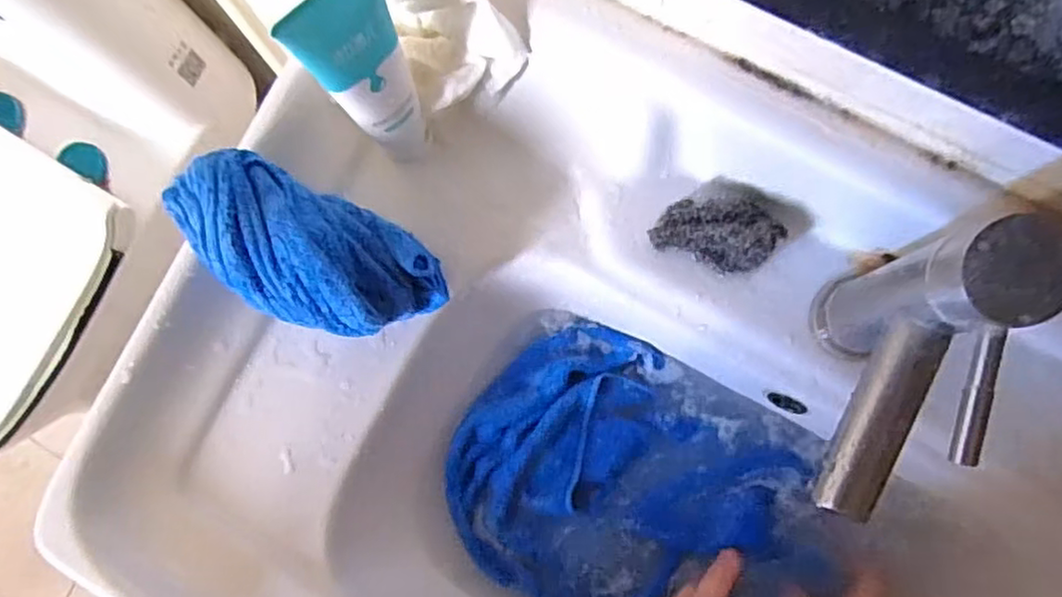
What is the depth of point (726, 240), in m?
0.41
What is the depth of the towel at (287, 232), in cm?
42.4
